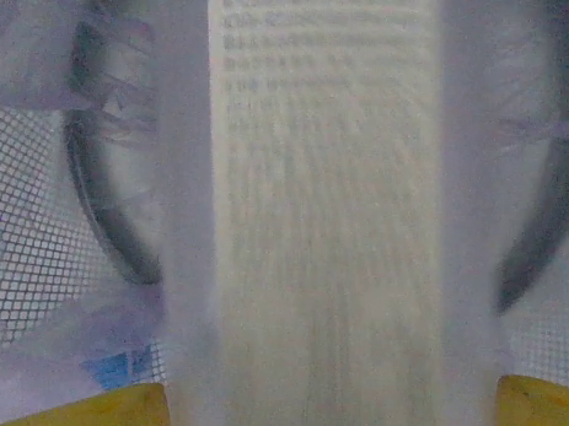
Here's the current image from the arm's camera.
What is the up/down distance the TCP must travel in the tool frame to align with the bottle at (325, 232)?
up by 3.4 cm
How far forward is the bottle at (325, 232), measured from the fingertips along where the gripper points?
0.7 cm
